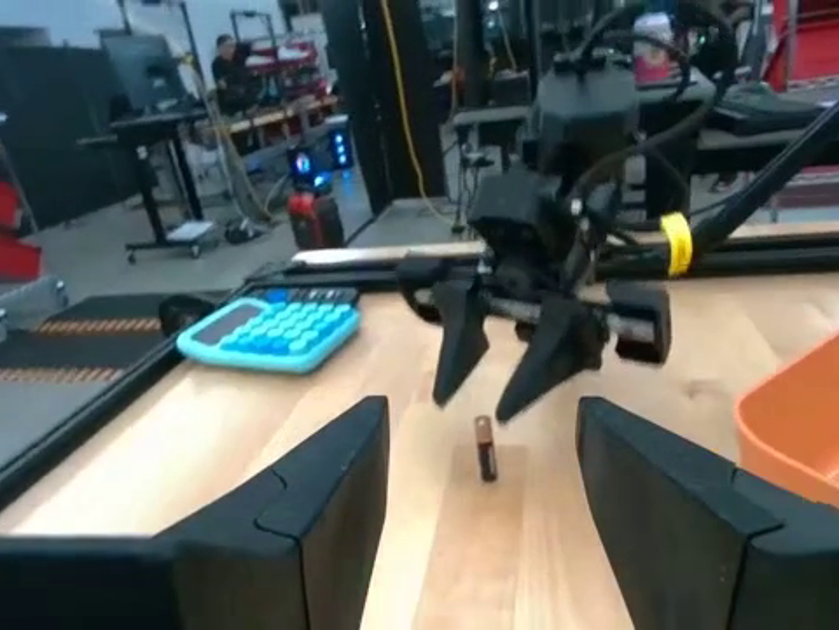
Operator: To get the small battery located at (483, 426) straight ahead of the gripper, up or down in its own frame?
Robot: Down.
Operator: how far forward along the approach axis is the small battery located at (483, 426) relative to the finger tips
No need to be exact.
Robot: 20 cm.
